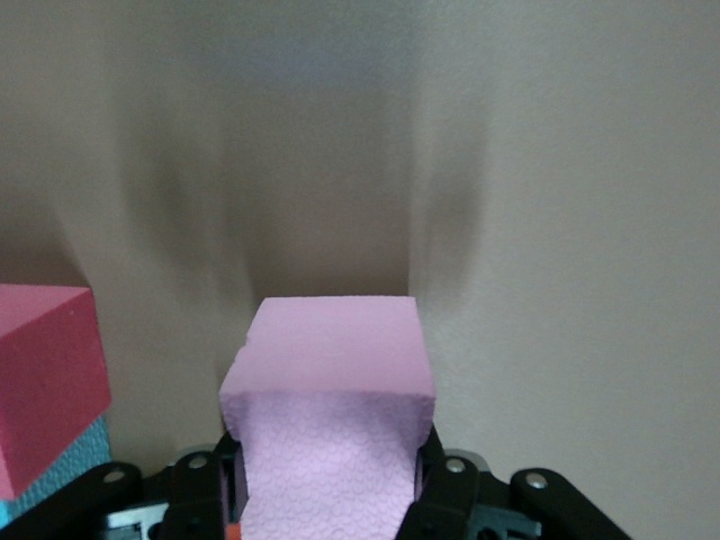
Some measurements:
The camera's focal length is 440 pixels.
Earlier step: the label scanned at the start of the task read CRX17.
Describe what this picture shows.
A black gripper is around a pale purple-pink foam block against a plain light surface, with a reddish-pink block and a blue textured piece at the left.
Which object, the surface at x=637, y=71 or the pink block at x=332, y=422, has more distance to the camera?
surface at x=637, y=71
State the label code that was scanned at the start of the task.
The label scanned at the start of the task read CRX17.
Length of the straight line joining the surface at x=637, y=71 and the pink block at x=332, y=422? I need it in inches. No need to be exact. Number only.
6
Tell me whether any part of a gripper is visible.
Yes, black gripper parts are visible along the bottom of the picture.
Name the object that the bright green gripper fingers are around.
The gripper fingers are black, not bright green, and they are around a pale purple-pink foam block.
